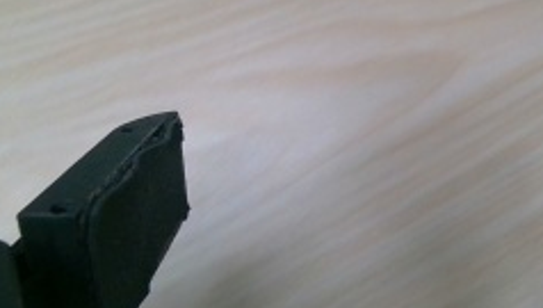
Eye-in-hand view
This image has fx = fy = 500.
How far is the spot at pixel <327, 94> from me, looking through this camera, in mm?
142 mm
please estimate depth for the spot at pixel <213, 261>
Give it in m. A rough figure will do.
0.12 m
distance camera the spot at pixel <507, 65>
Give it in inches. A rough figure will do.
6 in
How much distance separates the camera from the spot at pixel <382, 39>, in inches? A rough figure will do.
6 in
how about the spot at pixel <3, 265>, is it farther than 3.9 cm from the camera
yes
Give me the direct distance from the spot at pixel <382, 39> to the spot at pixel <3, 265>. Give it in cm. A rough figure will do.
12 cm
